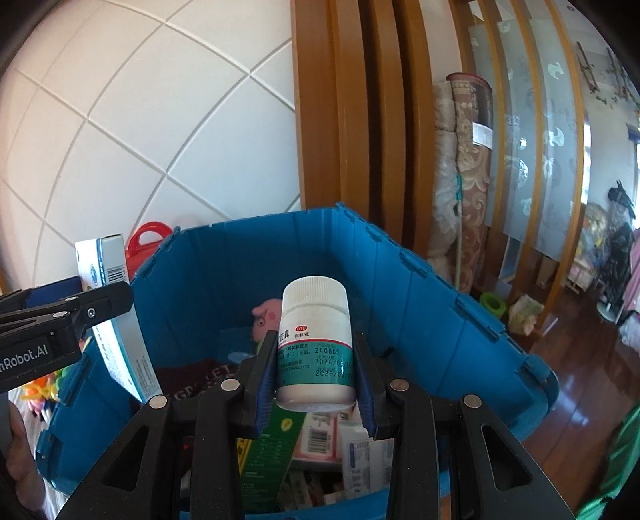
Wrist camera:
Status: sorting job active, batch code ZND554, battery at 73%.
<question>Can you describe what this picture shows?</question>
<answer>A black gripper holds a white bottle with a green label over a blue bin containing boxes and other items, in a room with wooden slats and a tiled wall.</answer>
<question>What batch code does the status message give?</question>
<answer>The batch code is ZND554.</answer>
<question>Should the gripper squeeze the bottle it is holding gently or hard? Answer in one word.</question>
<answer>Gently</answer>
<question>Range to the white pill bottle at pixel (315, 340)?</question>
<answer>3.7 in</answer>
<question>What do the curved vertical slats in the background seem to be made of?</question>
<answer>They seem to be made of wood.</answer>
